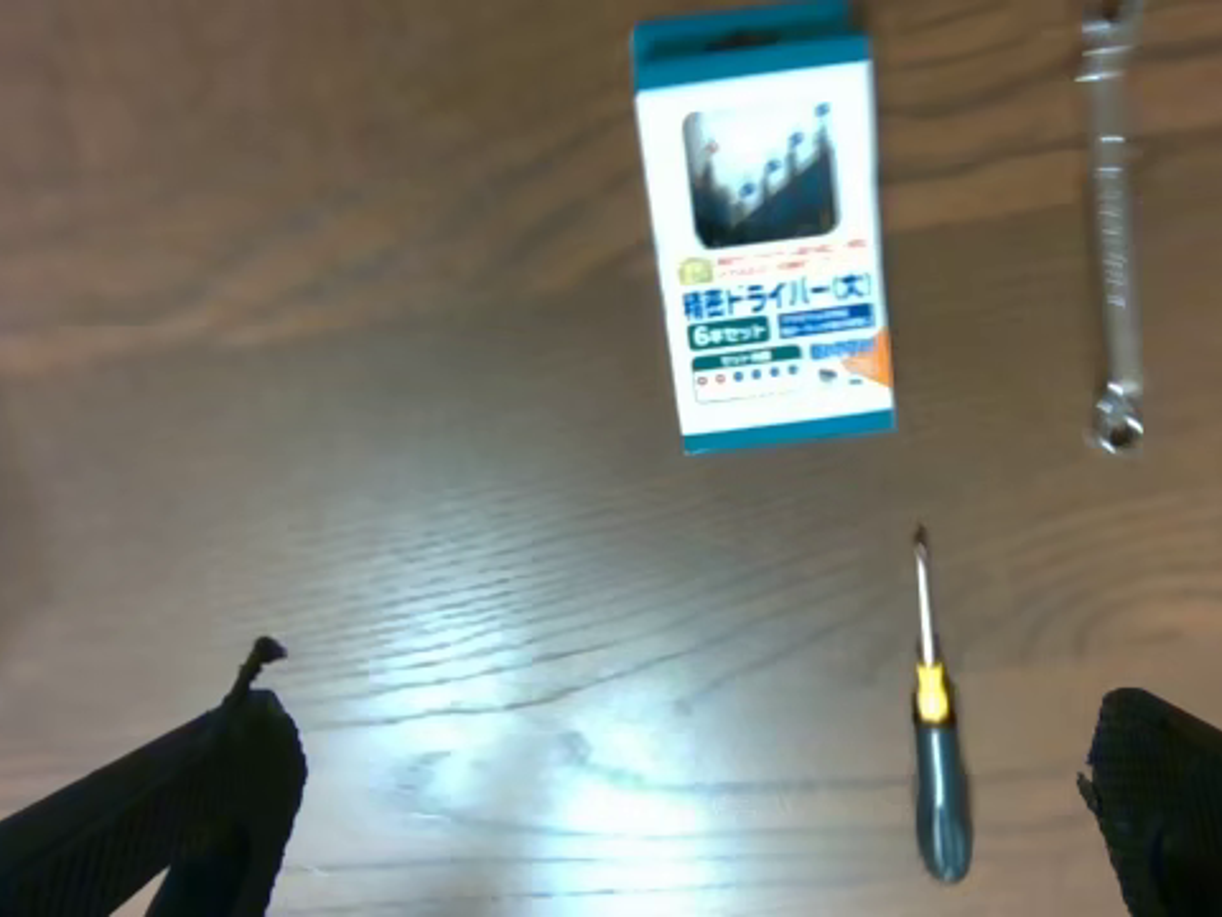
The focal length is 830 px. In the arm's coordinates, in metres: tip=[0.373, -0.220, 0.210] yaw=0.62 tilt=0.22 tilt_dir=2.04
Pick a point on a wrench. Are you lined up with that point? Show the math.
Wrench: pixel (1111, 59)
Going straight down, the gripper lands at: (671, 423)
Error right in the picture: about 0.152 m
Error up in the picture: about 0.130 m
Picture right, in the arm's axes = (cos(yaw), sin(yaw)) = (cos(0.62), sin(0.62)) = (0.814, 0.581)
Picture up, in the arm's axes = (-sin(yaw), cos(yaw)) = (-0.581, 0.814)
Move = error right * picture right + error up * picture up = 0.152 * (0.814, 0.581) + 0.130 * (-0.581, 0.814) = (0.048, 0.194) m
Target = tip + move = (0.373, -0.220) + (0.048, 0.194) = (0.421, -0.026) m
Length of the move = sqrt(0.048^2 + 0.194^2) = 0.200 m
Lined up (within 0.02 m)? 0.200 >= 0.02, so no
